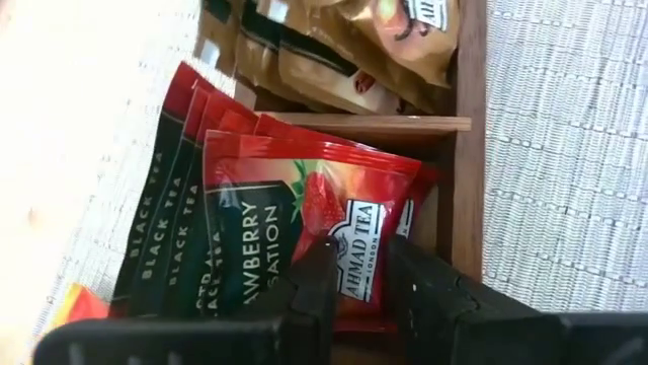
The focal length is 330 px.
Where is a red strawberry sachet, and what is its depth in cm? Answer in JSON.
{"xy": [294, 189], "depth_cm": 9.4}
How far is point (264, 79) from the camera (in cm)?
10.1
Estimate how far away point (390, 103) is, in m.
0.099
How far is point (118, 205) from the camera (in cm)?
16.6
